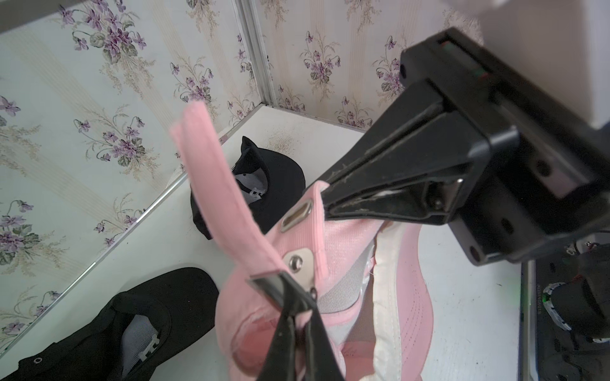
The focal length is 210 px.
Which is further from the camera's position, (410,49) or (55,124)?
(55,124)

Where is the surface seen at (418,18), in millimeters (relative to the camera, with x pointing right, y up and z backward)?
(238, 322, -433)

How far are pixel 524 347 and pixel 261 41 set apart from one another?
0.830m

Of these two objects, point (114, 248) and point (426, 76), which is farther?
point (114, 248)

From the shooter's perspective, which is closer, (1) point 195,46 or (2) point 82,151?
(2) point 82,151

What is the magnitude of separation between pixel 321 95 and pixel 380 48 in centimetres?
21.1

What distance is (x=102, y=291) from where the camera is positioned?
41.6 centimetres

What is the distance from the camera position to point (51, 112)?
0.367 meters

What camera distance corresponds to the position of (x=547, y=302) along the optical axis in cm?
30.9

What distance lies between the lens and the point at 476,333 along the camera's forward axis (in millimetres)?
311

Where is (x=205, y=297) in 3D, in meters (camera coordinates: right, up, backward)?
(-0.166, -0.176, -0.369)

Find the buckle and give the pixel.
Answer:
(275, 286)

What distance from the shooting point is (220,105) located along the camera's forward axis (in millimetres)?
651

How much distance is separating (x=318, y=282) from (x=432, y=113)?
3.27 inches

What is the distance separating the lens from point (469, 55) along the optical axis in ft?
0.321

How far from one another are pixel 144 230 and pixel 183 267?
152mm

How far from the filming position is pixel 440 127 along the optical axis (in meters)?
0.087

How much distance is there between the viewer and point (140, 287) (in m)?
0.374
